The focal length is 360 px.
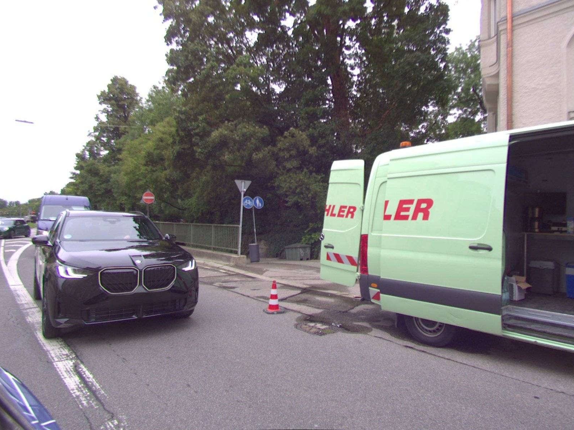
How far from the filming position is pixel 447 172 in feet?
13.9

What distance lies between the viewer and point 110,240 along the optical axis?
6.66 metres

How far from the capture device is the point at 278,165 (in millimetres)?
20266

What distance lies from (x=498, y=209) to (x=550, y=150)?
2003 millimetres

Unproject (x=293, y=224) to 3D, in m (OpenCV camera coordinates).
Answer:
(0.39, 0.50, 19.76)

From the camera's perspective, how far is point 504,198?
372 centimetres

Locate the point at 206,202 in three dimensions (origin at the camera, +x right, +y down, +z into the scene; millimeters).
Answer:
(-5153, -755, 23153)

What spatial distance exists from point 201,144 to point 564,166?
14.8 m

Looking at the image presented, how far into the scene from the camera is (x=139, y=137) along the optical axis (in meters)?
37.0

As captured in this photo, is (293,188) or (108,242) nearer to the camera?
(108,242)

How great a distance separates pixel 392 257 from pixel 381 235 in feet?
1.45

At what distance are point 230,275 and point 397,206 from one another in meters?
7.17

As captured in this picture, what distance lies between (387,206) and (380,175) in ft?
1.60

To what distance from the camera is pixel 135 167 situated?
2734 cm

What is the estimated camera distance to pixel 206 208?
25964mm

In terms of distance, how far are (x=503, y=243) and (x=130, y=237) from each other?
569cm

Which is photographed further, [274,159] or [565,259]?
[274,159]

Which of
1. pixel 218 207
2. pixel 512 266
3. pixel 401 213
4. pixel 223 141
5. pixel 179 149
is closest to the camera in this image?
pixel 512 266

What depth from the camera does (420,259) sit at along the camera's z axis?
435cm

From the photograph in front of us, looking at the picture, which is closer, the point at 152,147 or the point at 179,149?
the point at 179,149

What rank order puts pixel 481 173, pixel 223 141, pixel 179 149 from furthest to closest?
pixel 179 149
pixel 223 141
pixel 481 173

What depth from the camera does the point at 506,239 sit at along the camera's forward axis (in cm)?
366

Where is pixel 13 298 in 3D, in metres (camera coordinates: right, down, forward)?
(-5.40, 1.61, 7.34)
